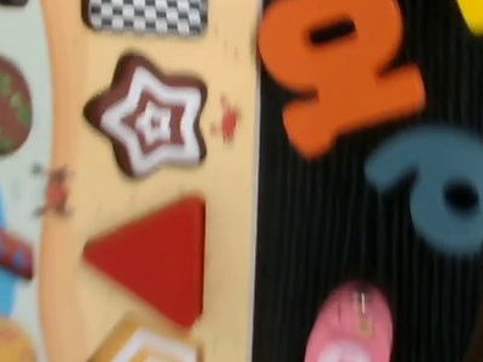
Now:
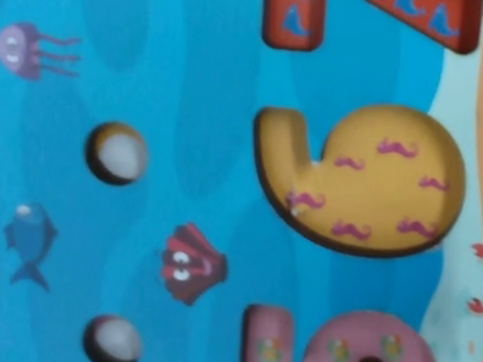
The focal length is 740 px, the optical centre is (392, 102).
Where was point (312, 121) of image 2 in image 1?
out of view
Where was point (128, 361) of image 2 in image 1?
out of view
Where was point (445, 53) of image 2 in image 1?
[14, 282]
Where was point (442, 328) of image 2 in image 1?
out of view
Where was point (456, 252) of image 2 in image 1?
out of view
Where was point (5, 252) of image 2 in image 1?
out of view
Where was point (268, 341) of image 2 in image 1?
out of view
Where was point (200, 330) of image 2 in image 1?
out of view
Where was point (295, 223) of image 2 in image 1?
out of view
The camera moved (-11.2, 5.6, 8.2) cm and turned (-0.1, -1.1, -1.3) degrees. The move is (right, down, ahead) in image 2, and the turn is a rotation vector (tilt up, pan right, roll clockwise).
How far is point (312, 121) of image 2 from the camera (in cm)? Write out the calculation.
Same point in image 1: out of view, so can't triangulate
Estimated depth ≈ 13.4 cm
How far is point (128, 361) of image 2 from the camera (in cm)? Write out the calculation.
Same point in image 1: out of view, so can't triangulate
Estimated depth ≈ 14.6 cm
